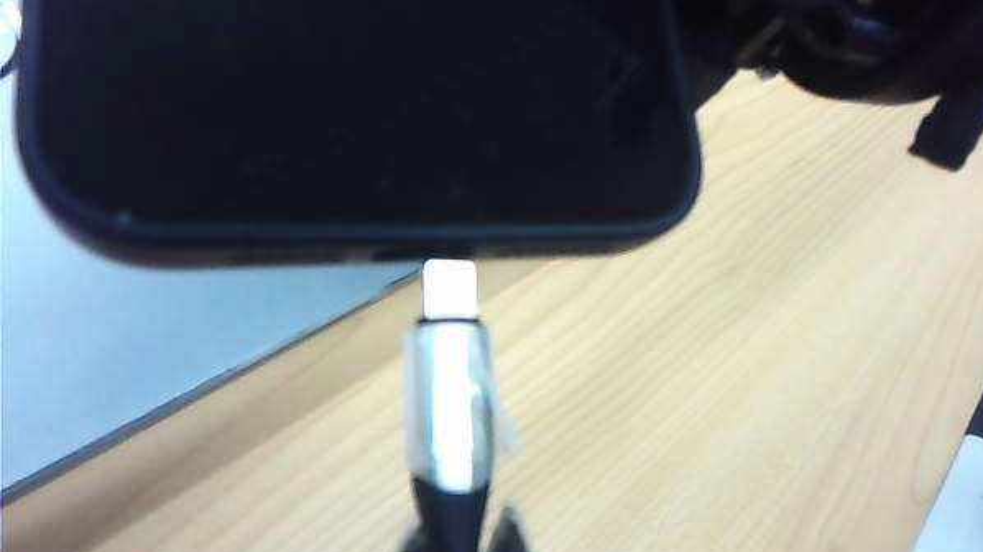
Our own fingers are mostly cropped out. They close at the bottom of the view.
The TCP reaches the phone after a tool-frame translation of 18 mm left, 57 mm up and 19 mm forward.
